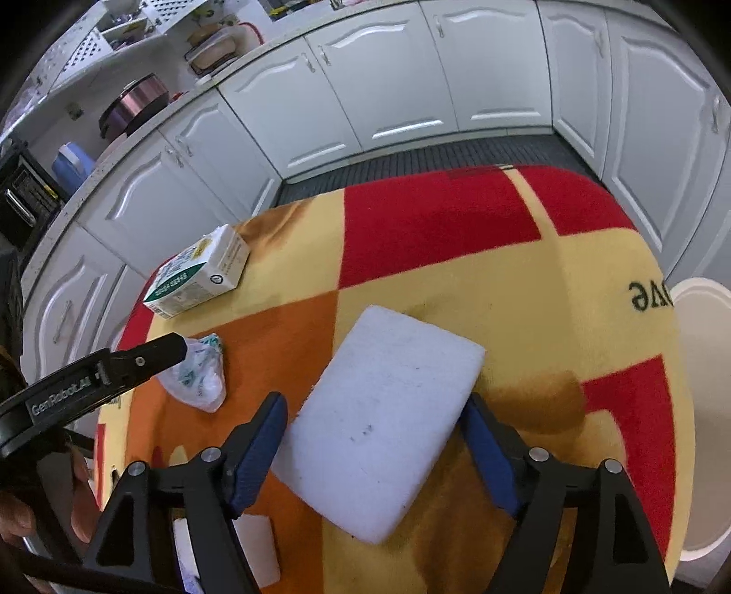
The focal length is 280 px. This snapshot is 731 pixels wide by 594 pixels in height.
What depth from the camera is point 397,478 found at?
0.090 metres

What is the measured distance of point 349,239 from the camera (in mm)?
189

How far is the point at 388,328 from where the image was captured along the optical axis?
0.120 meters

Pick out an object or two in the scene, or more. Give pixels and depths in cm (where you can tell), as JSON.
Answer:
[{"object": "white bin", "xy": [704, 411]}, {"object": "white foam block", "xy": [384, 425], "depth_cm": 9.9}]

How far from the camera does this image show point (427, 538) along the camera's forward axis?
9.3 cm

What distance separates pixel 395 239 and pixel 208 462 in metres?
0.157

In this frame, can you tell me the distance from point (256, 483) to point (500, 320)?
12.4 cm

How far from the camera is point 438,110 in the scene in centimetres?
90.7

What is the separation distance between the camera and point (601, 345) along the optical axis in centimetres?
10.0

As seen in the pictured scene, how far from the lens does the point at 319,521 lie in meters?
0.111

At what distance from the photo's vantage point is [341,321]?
0.523 ft

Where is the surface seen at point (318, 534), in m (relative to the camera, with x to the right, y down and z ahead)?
(-0.023, 0.102, 0.107)

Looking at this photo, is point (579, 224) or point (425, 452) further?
point (579, 224)

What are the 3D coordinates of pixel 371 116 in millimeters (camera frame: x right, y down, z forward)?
(20, -885, 970)

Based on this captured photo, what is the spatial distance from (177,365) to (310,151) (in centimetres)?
131.2

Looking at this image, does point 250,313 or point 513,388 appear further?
point 250,313

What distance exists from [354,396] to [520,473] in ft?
0.220

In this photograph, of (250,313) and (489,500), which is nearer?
(489,500)
